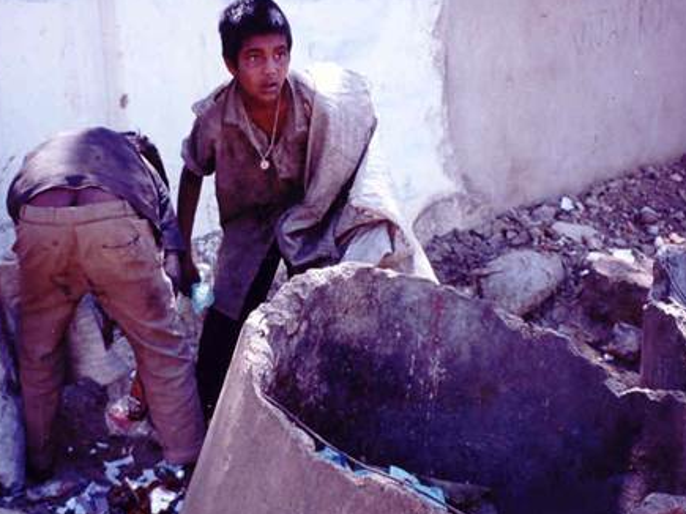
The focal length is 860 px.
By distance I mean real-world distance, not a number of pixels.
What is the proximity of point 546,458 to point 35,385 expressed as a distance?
1858mm

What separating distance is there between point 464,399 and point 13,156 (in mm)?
2174

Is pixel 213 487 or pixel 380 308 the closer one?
pixel 213 487

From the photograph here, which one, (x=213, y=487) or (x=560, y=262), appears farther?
(x=560, y=262)

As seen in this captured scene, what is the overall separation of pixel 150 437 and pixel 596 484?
1995mm

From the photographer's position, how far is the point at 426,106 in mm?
5162

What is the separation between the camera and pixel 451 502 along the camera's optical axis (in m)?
2.36

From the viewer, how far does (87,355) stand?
10.7ft

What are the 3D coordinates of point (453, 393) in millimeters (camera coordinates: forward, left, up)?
(2451, -311, -385)

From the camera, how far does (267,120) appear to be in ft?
10.3

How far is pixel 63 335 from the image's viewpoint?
10.5 ft

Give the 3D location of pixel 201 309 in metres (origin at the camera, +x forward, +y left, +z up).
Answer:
(3.44, 0.57, -0.21)

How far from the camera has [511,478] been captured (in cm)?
245

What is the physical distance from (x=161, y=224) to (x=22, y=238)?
1.80 ft

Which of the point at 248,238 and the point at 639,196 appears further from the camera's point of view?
the point at 639,196

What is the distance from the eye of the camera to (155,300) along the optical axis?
10.00 ft

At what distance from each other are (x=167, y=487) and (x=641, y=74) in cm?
517

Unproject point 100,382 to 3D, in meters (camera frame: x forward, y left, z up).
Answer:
(3.33, 0.95, -0.49)

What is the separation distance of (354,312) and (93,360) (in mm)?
1419

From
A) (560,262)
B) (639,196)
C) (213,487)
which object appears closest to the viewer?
(213,487)

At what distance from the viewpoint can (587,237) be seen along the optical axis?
18.9ft

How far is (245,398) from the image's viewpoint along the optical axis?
1.63 m

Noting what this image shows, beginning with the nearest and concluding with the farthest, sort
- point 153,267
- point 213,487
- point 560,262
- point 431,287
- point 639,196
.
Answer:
point 213,487 < point 431,287 < point 153,267 < point 560,262 < point 639,196
